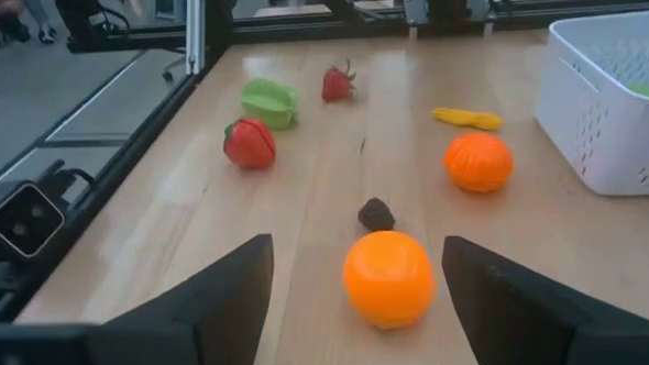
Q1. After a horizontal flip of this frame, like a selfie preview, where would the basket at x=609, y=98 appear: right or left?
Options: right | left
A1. left

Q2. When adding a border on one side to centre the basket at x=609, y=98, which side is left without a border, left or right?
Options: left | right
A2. left

